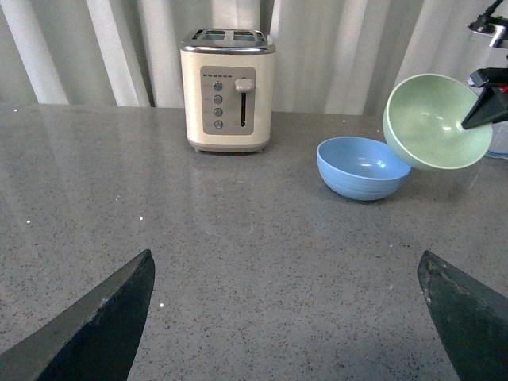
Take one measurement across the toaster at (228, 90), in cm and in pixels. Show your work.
Real size ≈ 14.3 cm
Opposite edges: (184, 90), (272, 90)
Size in the image = 272 - 184 = 88 px
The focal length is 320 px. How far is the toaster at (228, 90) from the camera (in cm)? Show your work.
Distance from the camera = focal length * real size / size in the image = 320 * 14.3 / 88 = 52.0 cm
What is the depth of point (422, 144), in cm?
45.9
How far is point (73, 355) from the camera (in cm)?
6.2
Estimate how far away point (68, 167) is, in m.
0.521
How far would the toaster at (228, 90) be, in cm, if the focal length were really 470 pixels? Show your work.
Distance from the camera = focal length * real size / size in the image = 470 * 14.3 / 88 = 76.4 cm
